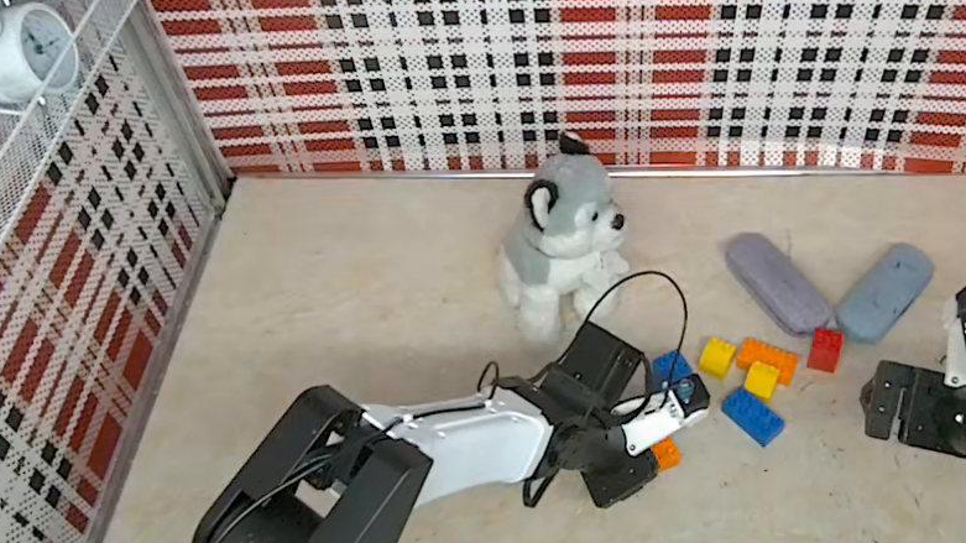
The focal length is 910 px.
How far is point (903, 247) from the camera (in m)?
1.15
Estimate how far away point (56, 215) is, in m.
0.93
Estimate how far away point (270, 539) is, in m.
0.51
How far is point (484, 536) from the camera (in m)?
0.92
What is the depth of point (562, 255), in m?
0.97
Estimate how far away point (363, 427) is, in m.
0.55
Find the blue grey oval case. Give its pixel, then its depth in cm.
(899, 273), 109.0 cm
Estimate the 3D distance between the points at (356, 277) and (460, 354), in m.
0.17
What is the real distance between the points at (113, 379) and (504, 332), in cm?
44.5
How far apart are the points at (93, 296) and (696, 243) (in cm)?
70.5
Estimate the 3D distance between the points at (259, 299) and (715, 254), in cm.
57.2
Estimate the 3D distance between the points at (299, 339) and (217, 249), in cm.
20.2
